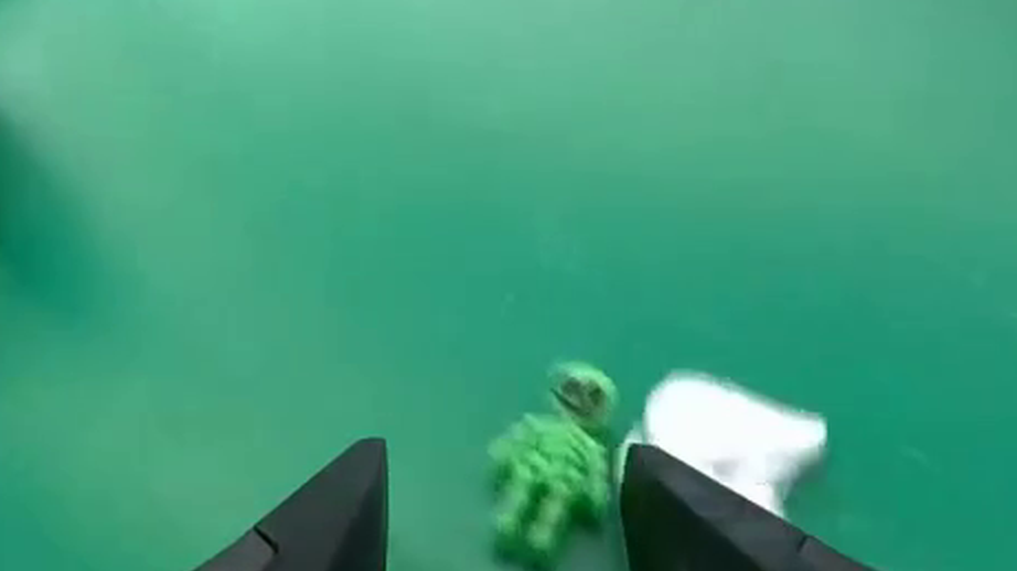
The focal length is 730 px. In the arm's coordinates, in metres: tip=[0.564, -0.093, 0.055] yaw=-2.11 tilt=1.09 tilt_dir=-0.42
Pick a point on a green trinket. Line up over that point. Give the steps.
Green trinket: at (548, 483)
Going straight down, the gripper lands at: (526, 541)
Gap right in the picture ~ 0.005 m
Gap up in the picture ~ 0.009 m
Picture right, in the arm's axes = (cos(yaw), sin(yaw)) = (cos(-2.11), sin(-2.11)) = (-0.513, -0.858)
Picture up, in the arm's axes = (-sin(yaw), cos(yaw)) = (0.858, -0.513)
Move = gap right * picture right + gap up * picture up = 0.005 * (-0.513, -0.858) + 0.009 * (0.858, -0.513) = (0.005, -0.009) m
New position = tip + move = (0.564, -0.093) + (0.005, -0.009) = (0.569, -0.102) m
Distance to move = sqrt(0.005**2 + (-0.009)**2) = 0.010 m
Lined up before moving (within 0.02 m)? 0.010 < 0.02, so yes
